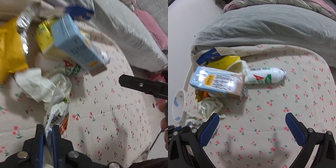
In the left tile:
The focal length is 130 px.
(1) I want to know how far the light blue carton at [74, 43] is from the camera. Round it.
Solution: Roughly 17 centimetres.
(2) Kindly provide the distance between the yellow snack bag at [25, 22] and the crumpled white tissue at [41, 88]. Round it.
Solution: Roughly 11 centimetres.
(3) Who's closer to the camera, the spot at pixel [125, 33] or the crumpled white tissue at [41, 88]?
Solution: The crumpled white tissue at [41, 88].
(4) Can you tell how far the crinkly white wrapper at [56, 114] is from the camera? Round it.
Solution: Roughly 16 centimetres.
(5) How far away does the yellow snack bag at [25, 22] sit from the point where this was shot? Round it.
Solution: Roughly 18 centimetres.
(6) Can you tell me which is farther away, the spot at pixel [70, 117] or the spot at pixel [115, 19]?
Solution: The spot at pixel [115, 19].
